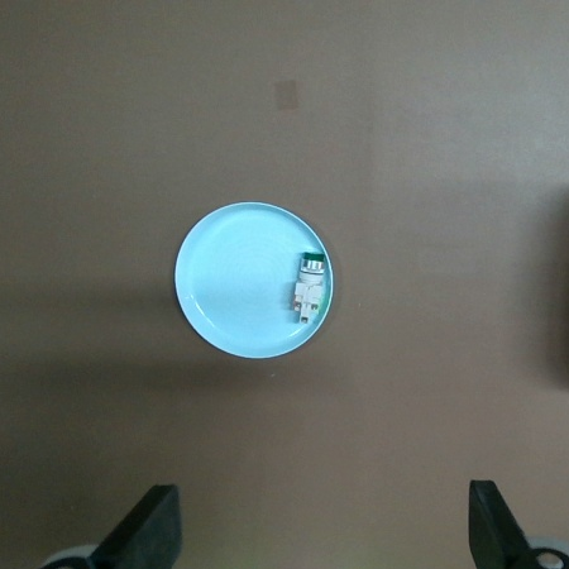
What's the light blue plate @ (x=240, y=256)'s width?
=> About 0.185 m, judging by the image.
